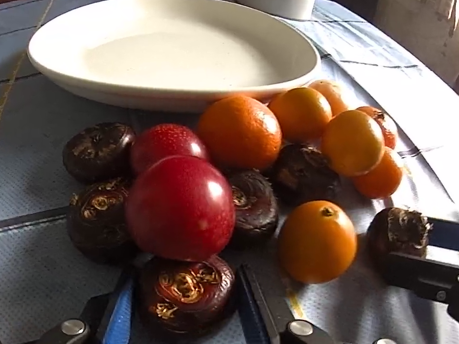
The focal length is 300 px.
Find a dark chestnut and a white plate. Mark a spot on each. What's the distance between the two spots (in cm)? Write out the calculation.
Dark chestnut: at (98, 231), depth ~ 12.0 cm
White plate: at (143, 51), depth ~ 25.0 cm
Offset in the image plane ~ 15.2 cm
Depth offset = 25.0 - 12.0 = 13.0 cm
Straight-line distance = sqrt(offset in the image plane**2 + depth offset**2) = sqrt(15.2**2 + 13.0**2) = 20.0 cm
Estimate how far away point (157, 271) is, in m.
0.108
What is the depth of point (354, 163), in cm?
13.5
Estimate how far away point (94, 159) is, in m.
0.142
